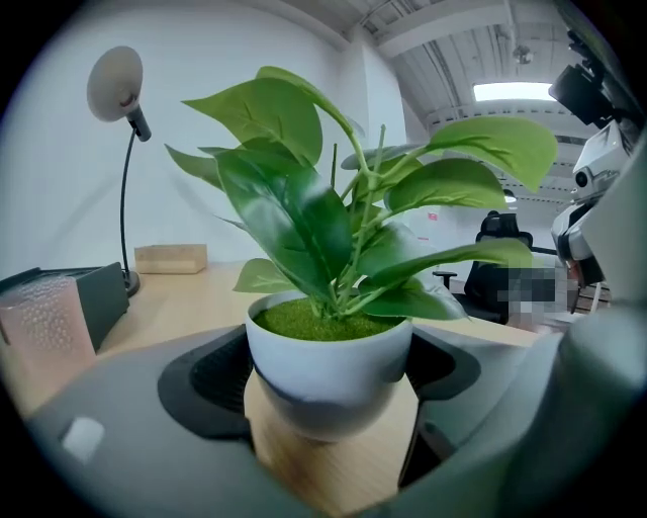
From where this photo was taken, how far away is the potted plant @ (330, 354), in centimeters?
The potted plant @ (330, 354) sits about 5.0 cm away.
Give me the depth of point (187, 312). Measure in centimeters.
Its depth is about 18.6 cm.
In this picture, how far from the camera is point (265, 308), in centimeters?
It's about 9.2 cm away.
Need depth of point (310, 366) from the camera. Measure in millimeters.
Roughly 51 mm from the viewpoint.
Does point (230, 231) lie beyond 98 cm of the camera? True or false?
False.
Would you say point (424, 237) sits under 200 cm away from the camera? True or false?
True.
